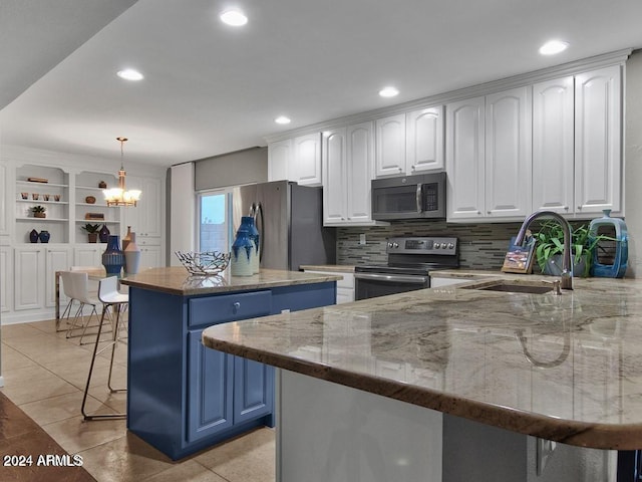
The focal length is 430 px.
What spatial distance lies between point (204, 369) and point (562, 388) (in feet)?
5.92

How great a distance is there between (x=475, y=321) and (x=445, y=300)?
0.39m

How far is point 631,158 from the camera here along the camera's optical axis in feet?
9.14

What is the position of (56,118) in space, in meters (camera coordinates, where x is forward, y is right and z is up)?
(4.30, -2.67, 1.23)

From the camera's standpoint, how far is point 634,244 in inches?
111

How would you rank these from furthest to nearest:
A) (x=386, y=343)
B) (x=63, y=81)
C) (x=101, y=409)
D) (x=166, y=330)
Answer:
1. (x=63, y=81)
2. (x=101, y=409)
3. (x=166, y=330)
4. (x=386, y=343)

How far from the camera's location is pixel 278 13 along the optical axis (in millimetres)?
2346

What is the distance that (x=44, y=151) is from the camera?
577 cm

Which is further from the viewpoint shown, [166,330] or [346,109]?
[346,109]

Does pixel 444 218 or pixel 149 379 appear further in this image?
pixel 444 218

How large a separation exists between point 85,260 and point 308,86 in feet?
14.8

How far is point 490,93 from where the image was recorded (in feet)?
11.0

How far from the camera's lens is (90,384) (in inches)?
126

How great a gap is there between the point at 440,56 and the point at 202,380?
250cm

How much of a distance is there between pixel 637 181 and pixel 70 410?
3931 mm

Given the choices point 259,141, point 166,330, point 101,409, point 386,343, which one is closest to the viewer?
point 386,343

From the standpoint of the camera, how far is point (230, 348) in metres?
0.83

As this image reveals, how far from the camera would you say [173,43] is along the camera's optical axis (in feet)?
8.83

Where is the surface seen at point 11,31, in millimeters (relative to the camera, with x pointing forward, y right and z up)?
(2168, -1577, 1066)

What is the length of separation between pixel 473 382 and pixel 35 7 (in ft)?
7.90

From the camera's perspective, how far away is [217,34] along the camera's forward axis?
2.58 metres

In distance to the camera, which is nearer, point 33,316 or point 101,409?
point 101,409

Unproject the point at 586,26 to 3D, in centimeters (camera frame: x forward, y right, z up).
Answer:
(246, 153, 124)
